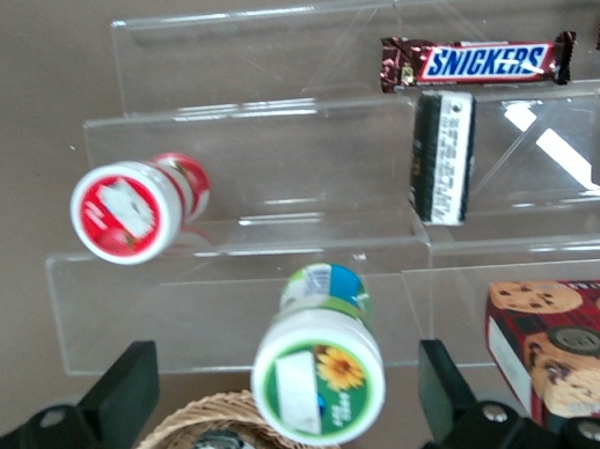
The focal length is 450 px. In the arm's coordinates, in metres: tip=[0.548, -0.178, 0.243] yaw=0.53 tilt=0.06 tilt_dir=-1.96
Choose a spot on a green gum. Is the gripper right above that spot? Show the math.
Green gum: pixel (319, 376)
Where the gripper would land: (311, 251)
Gap right in the image ~ 0.008 m
Gap up in the image ~ -0.026 m
Image right, in the arm's axes = (cos(yaw), sin(yaw)) = (cos(0.53), sin(0.53)) = (0.863, 0.506)
Image up, in the arm's axes = (-sin(yaw), cos(yaw)) = (-0.506, 0.863)
Move = gap right * image right + gap up * image up = 0.008 * (0.863, 0.506) + (-0.026) * (-0.506, 0.863) = (0.020, -0.018) m
New position = tip + move = (0.548, -0.178) + (0.020, -0.018) = (0.568, -0.196) m
Distance to move = sqrt(0.020**2 + (-0.018)**2) = 0.027 m
Lined up (within 0.02 m)? 0.027 >= 0.02, so no
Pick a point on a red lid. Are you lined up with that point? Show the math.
Red lid: pixel (127, 210)
Where the gripper would land: (311, 251)
Gap right in the image ~ -0.097 m
Gap up in the image ~ 0.031 m
Image right, in the arm's axes = (cos(yaw), sin(yaw)) = (cos(0.53), sin(0.53)) = (0.863, 0.506)
Image up, in the arm's axes = (-sin(yaw), cos(yaw)) = (-0.506, 0.863)
Move = gap right * image right + gap up * image up = -0.097 * (0.863, 0.506) + 0.031 * (-0.506, 0.863) = (-0.099, -0.022) m
New position = tip + move = (0.548, -0.178) + (-0.099, -0.022) = (0.449, -0.200) m
Distance to move = sqrt((-0.099)**2 + (-0.022)**2) = 0.101 m
Lined up (within 0.02 m)? 0.101 >= 0.02, so no
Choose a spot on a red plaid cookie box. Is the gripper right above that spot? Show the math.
Red plaid cookie box: pixel (591, 347)
Where the gripper would land: (311, 251)
Gap right in the image ~ 0.123 m
Gap up in the image ~ -0.020 m
Image right, in the arm's axes = (cos(yaw), sin(yaw)) = (cos(0.53), sin(0.53)) = (0.863, 0.506)
Image up, in the arm's axes = (-sin(yaw), cos(yaw)) = (-0.506, 0.863)
Move = gap right * image right + gap up * image up = 0.123 * (0.863, 0.506) + (-0.020) * (-0.506, 0.863) = (0.116, 0.045) m
New position = tip + move = (0.548, -0.178) + (0.116, 0.045) = (0.664, -0.133) m
Distance to move = sqrt(0.116**2 + 0.045**2) = 0.124 m
Lined up (within 0.02 m)? 0.124 >= 0.02, so no
